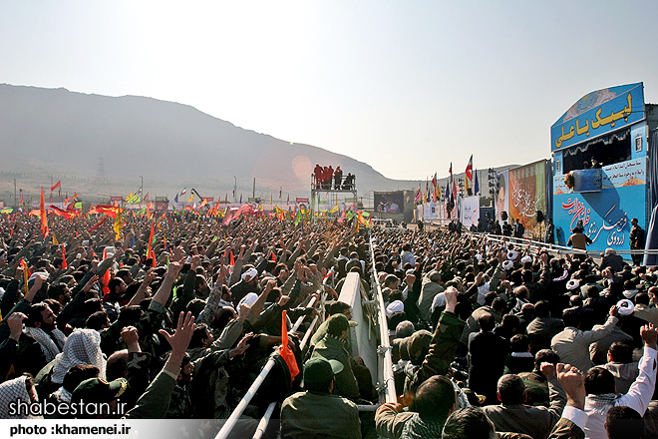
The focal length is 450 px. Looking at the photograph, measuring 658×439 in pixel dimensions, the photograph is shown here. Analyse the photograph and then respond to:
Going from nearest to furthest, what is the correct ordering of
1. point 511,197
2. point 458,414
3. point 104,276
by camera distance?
point 458,414 → point 104,276 → point 511,197

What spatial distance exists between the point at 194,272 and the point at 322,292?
71.1 inches

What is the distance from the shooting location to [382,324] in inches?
193

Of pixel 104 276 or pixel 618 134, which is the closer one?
pixel 104 276

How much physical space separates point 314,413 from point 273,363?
0.50 metres

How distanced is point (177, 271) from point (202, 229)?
16424mm

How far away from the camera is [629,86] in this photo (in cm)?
1588

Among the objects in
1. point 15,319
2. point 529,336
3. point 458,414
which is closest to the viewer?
point 458,414

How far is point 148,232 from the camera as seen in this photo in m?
18.0

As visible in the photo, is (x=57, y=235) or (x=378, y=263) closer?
(x=378, y=263)

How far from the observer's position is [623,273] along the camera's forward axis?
7773mm

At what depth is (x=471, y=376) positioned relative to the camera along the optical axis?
434 centimetres

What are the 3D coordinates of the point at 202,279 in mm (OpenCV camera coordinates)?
(-1734, 829, 6137)

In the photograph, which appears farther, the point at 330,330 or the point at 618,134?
the point at 618,134

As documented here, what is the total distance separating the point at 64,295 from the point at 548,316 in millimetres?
6003

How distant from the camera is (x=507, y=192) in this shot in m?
27.5

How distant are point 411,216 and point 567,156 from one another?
124ft

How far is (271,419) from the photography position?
315 cm

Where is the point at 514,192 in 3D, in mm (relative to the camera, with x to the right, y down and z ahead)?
(10973, -1618, 26344)

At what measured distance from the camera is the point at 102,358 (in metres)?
3.43

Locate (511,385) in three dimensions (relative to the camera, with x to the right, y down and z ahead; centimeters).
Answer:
(130, 118, 318)

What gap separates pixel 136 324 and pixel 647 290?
698 centimetres

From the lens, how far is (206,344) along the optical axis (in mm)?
3705
